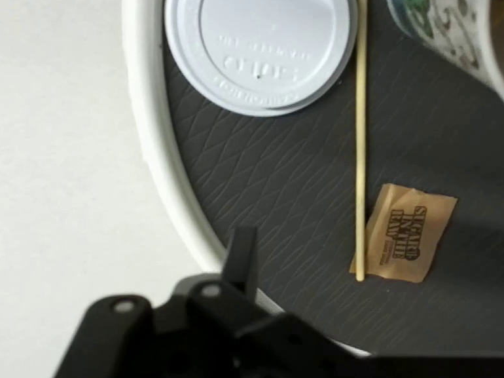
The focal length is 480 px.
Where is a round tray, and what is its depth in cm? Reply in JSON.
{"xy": [148, 88], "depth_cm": 23.1}
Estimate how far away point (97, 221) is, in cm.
27.6
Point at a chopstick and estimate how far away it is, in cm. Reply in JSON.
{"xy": [361, 121], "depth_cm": 25.7}
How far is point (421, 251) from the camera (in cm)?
29.5
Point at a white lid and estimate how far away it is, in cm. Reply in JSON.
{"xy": [262, 29], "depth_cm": 21.6}
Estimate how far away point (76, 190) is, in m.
0.267
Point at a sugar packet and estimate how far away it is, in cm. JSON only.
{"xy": [413, 232], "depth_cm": 28.8}
